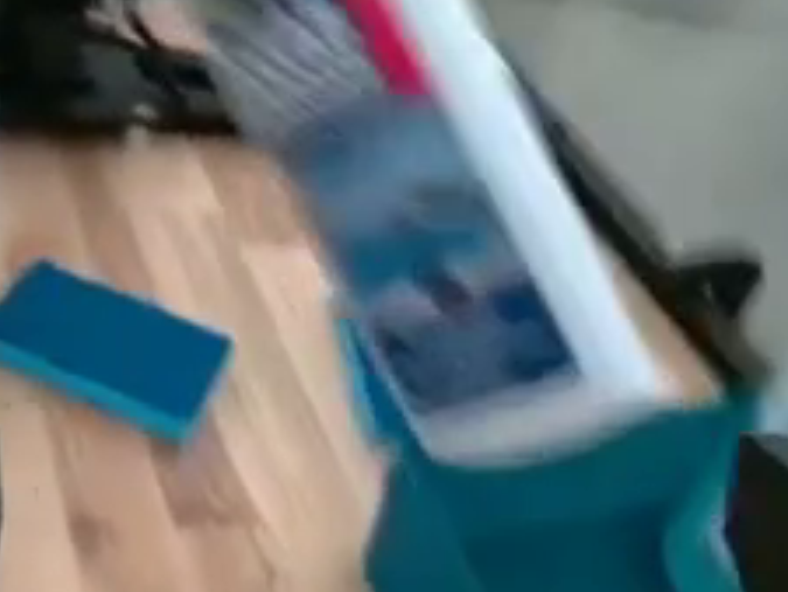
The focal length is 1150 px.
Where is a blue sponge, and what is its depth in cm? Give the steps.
Location: (78, 334)
Endpoints: (1, 301), (209, 393)
Size in pixels = √((209 - 1)² + (393 - 301)²) = 227 px
Physical size ≈ 10.5 cm
Distance = focal length × physical size / size in pixels = 1150 × 10.5 / 227 = 53.2 cm
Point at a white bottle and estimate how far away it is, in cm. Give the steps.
Location: (369, 85)
Endpoints: (267, 150), (484, 35)
Size in pixels = √((484 - 267)² + (150 - 35)²) = 246 px
Physical size ≈ 5.8 cm
Distance = focal length × physical size / size in pixels = 1150 × 5.8 / 246 = 27.1 cm
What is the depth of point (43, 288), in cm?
53.9
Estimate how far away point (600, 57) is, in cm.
339.6
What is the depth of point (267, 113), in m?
0.274
